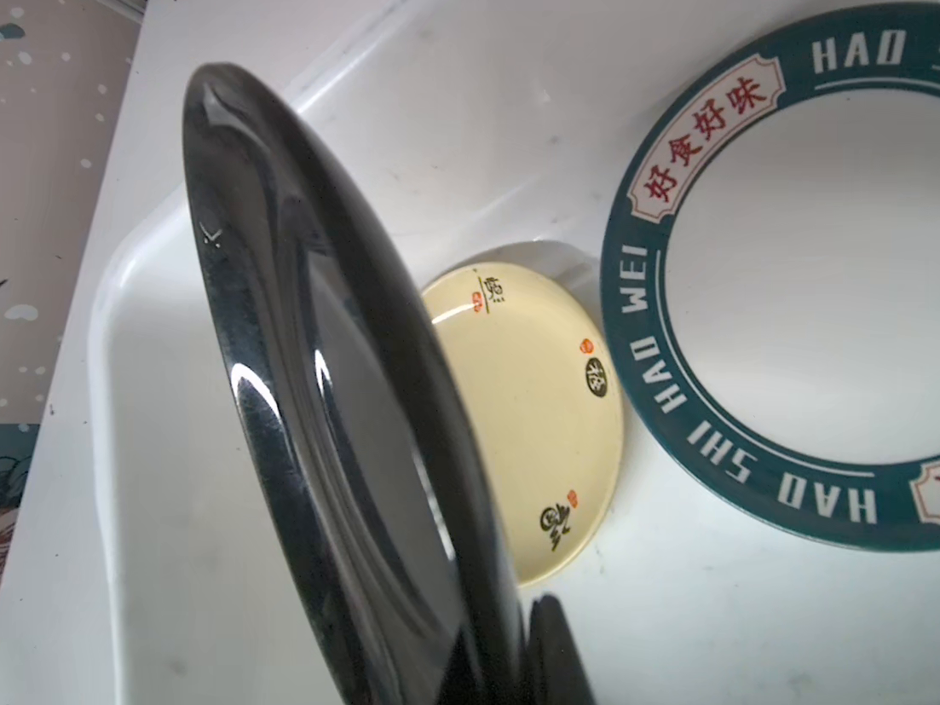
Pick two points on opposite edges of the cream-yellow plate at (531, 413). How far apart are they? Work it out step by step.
Real span ~ 13.5 cm
Edges: (494, 261), (589, 543)
Apparent span = sqrt((589 - 494)**2 + (543 - 261)**2) = 298 px
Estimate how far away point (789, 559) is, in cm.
22.9
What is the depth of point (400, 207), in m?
0.27
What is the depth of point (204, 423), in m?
0.26
